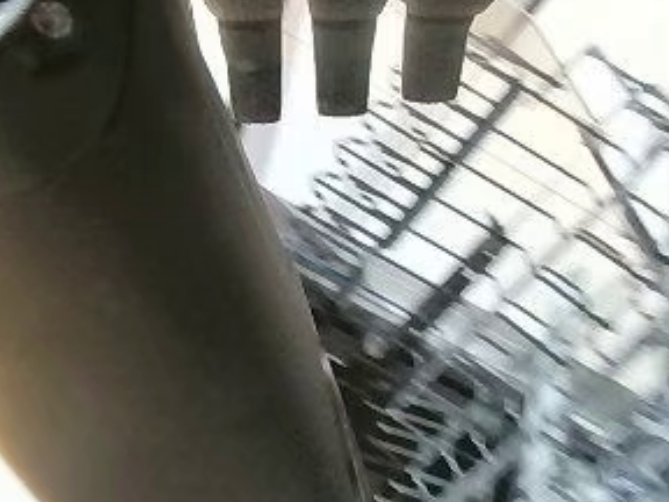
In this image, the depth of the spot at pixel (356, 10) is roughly 13.4 centimetres.
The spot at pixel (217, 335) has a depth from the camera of 6.3 centimetres.
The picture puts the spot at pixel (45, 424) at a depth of 6.2 centimetres.
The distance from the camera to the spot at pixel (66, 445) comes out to 6.4 centimetres.
